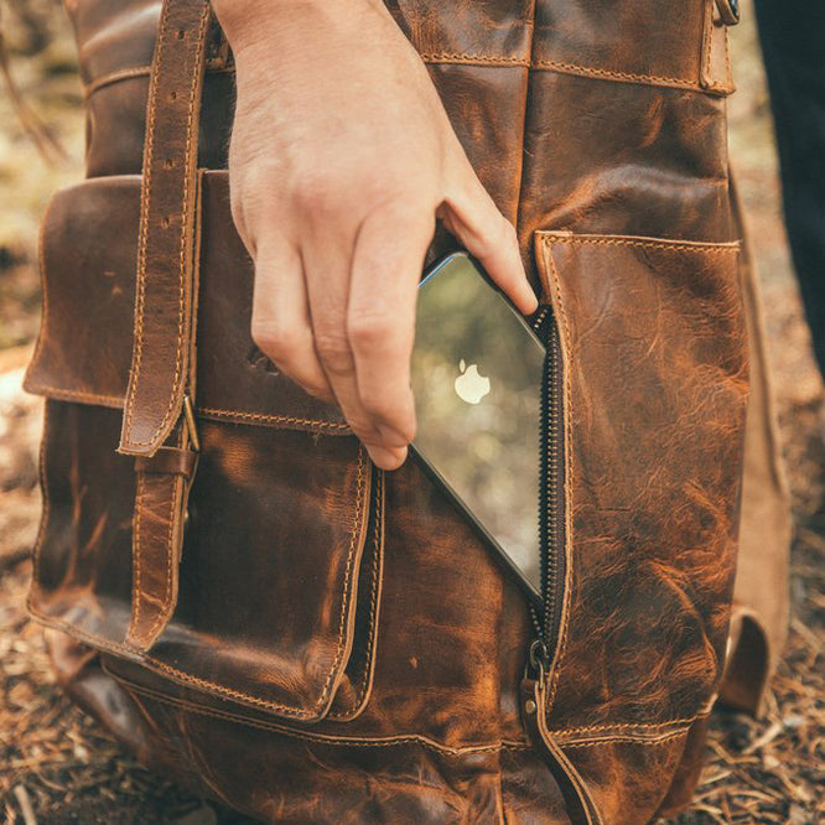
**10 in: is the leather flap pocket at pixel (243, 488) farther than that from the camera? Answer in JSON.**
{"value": true}

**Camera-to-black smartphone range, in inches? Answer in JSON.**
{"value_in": 20.7}

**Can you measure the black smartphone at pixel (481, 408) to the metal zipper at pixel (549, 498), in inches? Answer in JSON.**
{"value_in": 1.9}

